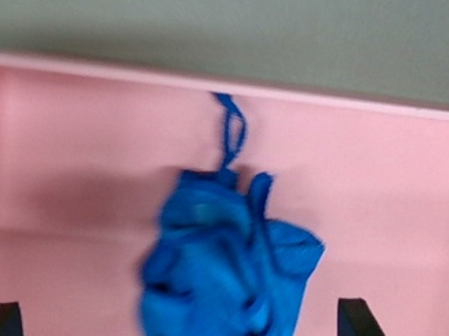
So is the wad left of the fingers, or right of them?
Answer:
Right.
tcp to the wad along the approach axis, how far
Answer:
3.9 in.
